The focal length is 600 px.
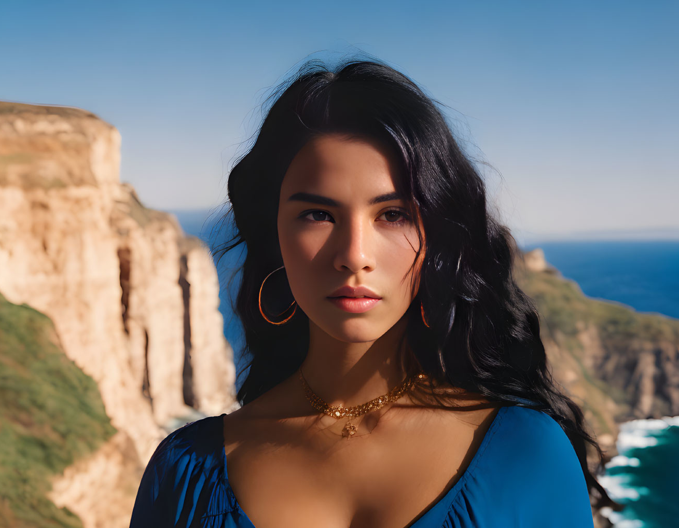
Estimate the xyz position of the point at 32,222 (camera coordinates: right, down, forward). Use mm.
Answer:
(-5868, -790, 11763)

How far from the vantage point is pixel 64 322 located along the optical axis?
12.5 meters

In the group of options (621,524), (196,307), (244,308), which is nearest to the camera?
(244,308)

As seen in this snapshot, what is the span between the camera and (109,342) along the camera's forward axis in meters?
13.6

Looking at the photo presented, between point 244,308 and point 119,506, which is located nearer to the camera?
point 244,308

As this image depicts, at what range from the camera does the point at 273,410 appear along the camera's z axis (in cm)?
173

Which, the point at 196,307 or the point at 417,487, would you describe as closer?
the point at 417,487

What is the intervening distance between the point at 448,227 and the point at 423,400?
0.47 meters

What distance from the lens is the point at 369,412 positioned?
159 centimetres

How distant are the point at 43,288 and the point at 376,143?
40.2 ft

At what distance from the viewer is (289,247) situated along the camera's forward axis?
4.73 feet

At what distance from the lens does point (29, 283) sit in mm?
11756

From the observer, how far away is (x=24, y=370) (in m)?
9.82

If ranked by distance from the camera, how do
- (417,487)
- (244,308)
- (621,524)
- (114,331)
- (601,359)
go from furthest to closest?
1. (601,359)
2. (621,524)
3. (114,331)
4. (244,308)
5. (417,487)

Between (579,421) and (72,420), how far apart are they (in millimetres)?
9378

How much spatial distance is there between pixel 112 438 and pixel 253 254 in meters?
8.93

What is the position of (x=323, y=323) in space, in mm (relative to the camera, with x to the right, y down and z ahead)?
(-38, 143, 1414)

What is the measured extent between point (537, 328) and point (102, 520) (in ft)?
28.4

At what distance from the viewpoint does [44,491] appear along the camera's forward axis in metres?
7.80

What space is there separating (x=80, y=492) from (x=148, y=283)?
8.64 metres

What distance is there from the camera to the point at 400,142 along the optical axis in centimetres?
139

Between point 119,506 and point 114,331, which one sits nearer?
point 119,506

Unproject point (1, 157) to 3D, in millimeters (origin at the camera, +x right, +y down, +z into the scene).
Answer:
(-6253, -1958, 11481)
